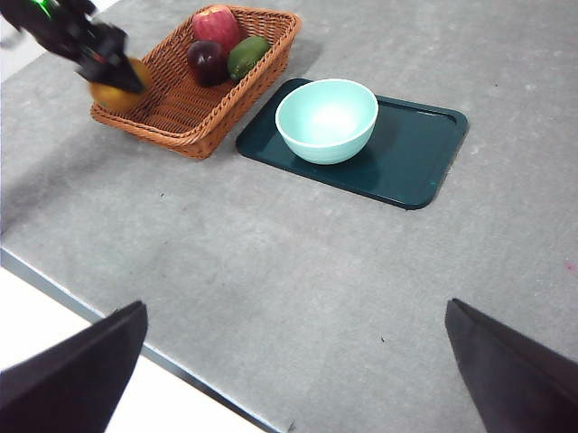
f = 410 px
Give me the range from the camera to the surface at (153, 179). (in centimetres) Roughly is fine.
around 53 centimeters
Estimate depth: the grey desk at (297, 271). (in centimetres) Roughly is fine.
around 42 centimeters
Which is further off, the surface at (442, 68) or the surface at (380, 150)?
the surface at (442, 68)
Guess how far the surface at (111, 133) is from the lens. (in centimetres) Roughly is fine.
around 60 centimeters
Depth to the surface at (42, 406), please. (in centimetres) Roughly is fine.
around 8 centimeters
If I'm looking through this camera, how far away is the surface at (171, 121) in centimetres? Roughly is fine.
around 59 centimeters
